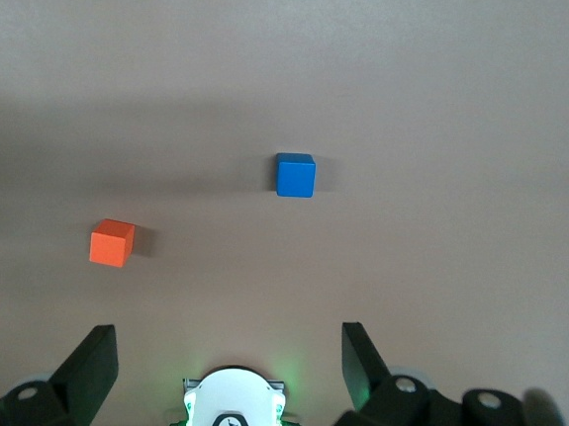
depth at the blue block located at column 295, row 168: 51.1 centimeters
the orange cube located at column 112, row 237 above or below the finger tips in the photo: Above
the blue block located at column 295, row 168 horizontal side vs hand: Right
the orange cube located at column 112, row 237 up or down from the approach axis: Down
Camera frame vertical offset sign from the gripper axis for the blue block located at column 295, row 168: Up
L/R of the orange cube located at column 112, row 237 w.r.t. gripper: Left
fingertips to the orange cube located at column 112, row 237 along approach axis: 38.6 centimeters
